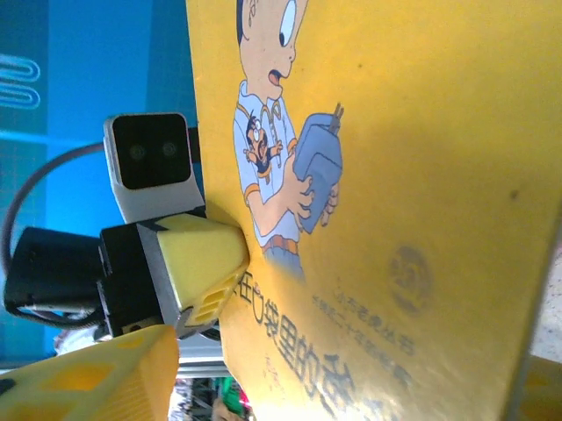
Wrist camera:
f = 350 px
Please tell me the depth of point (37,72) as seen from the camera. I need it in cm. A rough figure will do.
about 67 cm

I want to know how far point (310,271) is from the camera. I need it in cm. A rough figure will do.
about 9 cm

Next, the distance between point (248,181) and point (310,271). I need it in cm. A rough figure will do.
about 4 cm

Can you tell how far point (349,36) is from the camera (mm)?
about 70 mm

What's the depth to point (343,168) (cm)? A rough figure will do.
about 8 cm

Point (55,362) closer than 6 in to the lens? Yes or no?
yes

